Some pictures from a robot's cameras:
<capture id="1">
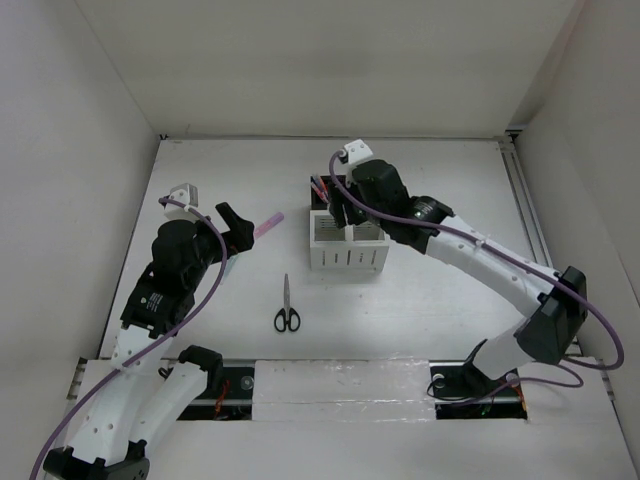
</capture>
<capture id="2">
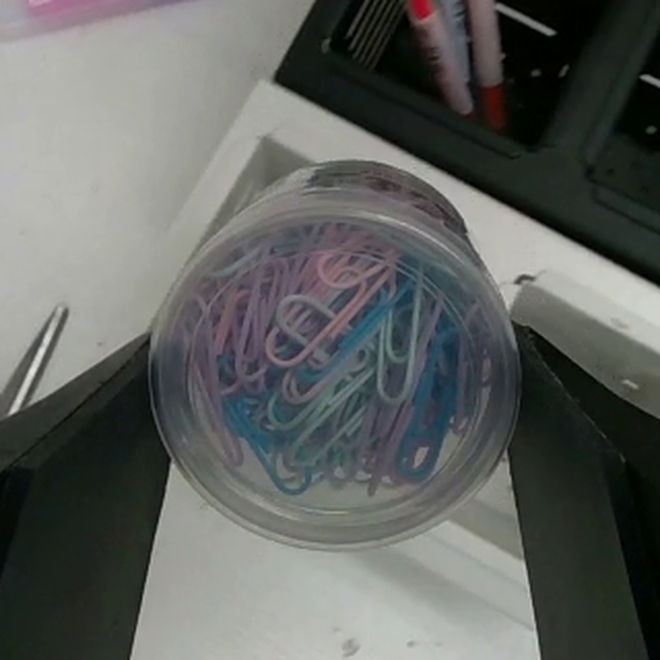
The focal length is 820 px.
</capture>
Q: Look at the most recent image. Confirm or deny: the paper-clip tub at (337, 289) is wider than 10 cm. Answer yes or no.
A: no
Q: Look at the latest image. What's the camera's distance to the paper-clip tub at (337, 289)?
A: It's 12.4 cm away.
